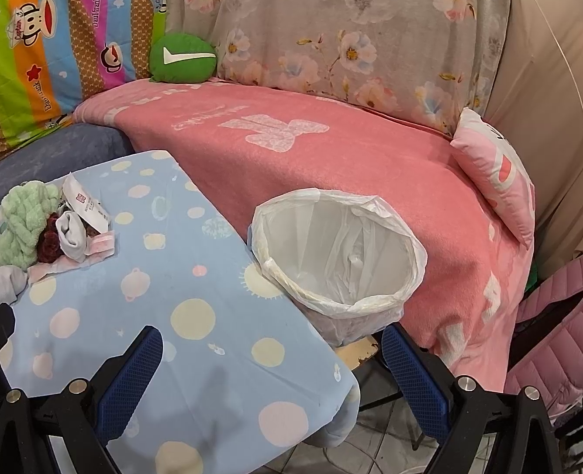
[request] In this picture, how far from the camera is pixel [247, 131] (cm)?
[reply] 60.5
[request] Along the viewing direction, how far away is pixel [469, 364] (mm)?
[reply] 477
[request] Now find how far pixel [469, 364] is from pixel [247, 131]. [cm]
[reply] 75.8
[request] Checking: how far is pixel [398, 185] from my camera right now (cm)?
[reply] 51.8
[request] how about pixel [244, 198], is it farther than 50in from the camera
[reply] no
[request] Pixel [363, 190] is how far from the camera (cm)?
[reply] 48.3
